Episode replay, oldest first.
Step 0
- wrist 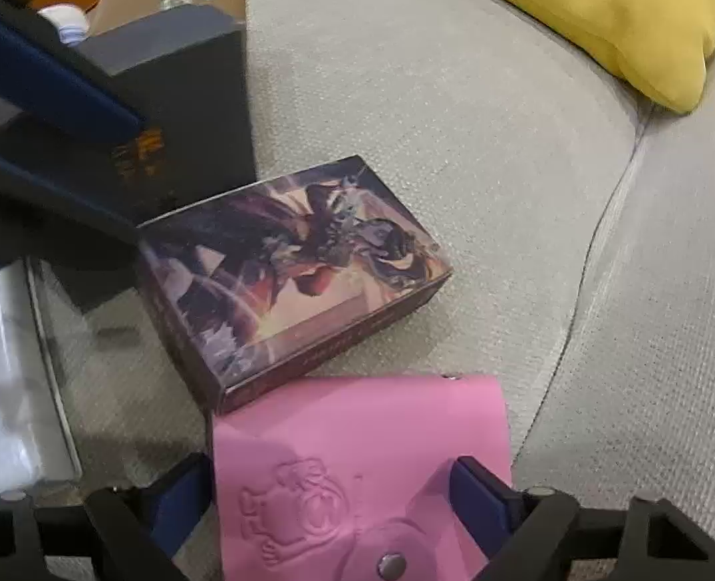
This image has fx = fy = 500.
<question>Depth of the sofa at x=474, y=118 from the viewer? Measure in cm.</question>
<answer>22.9 centimetres</answer>
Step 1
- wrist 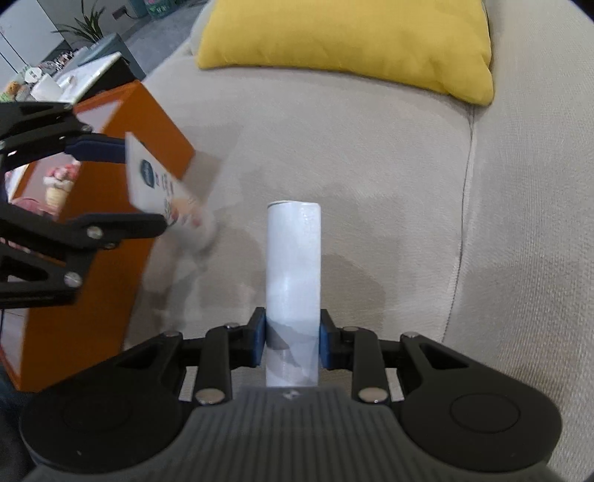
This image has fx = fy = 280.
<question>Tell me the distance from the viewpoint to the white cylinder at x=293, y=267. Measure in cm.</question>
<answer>12.3 centimetres</answer>
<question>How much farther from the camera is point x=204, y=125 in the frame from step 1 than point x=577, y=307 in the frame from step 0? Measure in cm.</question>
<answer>9.4 centimetres</answer>
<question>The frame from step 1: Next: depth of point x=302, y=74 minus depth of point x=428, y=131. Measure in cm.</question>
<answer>5.5 centimetres</answer>
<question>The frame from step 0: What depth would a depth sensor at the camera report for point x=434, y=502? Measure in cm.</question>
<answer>13.5 centimetres</answer>
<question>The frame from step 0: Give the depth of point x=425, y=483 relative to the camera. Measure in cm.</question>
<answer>13.6 centimetres</answer>
